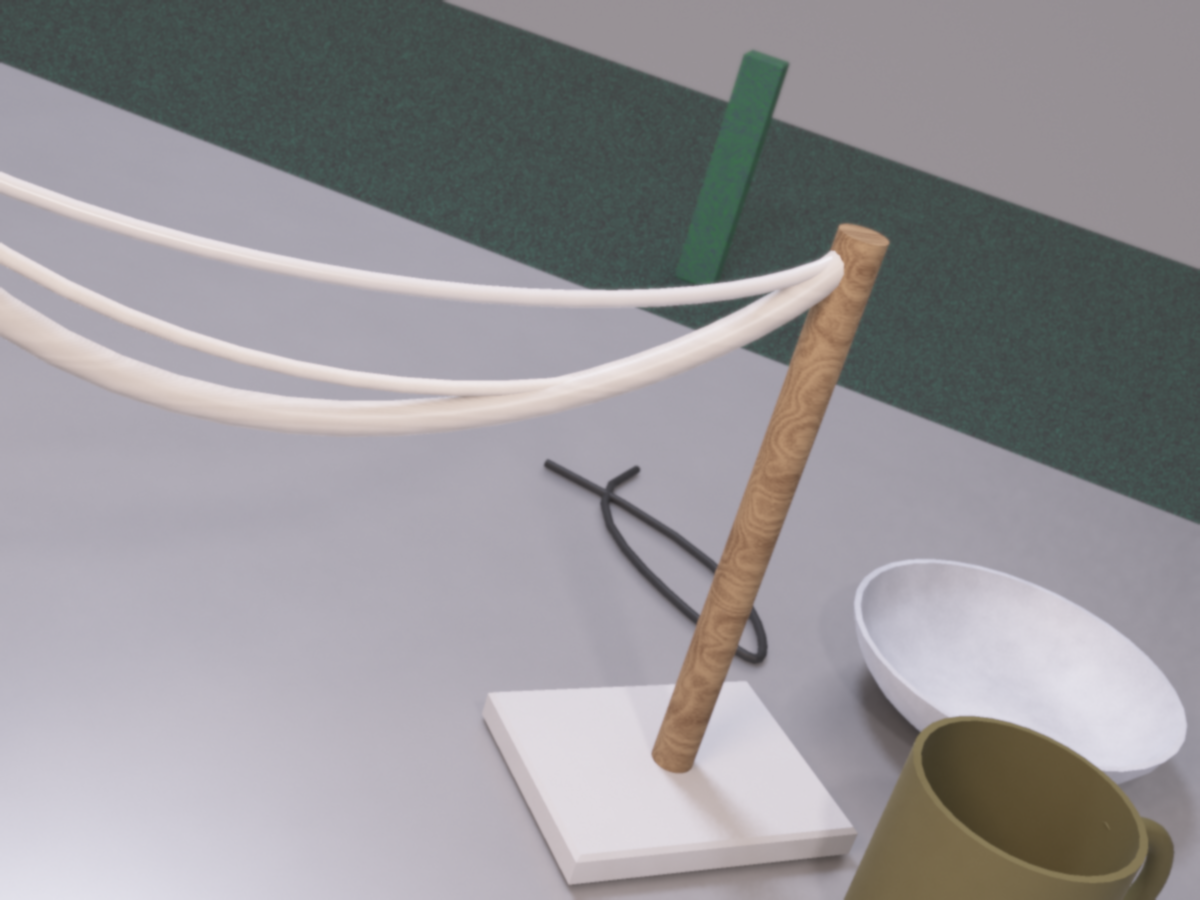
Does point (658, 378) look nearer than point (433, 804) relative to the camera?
Yes

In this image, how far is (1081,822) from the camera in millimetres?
580

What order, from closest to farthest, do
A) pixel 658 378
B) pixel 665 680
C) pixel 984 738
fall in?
1. pixel 658 378
2. pixel 984 738
3. pixel 665 680

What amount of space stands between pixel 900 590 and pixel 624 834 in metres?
0.260

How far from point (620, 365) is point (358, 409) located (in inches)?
3.59

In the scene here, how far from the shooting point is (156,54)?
3.986 metres

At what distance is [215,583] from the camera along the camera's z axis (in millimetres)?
684

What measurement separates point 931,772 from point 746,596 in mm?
98

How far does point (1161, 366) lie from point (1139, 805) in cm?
345.1

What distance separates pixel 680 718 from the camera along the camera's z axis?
61.6 centimetres

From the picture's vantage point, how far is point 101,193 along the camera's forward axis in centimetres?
104.4

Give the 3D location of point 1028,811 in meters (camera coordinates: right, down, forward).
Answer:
(0.167, 0.141, 0.596)

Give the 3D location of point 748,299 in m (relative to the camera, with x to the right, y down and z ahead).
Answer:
(0.344, -0.348, 3.544)

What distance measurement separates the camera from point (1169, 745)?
708mm

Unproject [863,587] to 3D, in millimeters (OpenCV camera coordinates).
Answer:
(130, 68, 755)

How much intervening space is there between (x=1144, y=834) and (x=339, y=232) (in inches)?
28.84

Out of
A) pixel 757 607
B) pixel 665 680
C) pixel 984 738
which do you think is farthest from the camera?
pixel 757 607

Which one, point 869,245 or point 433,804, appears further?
point 433,804

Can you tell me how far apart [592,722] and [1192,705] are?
37.1cm

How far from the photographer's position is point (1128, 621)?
89.2 cm

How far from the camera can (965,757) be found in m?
0.591

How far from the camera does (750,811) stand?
0.619 metres
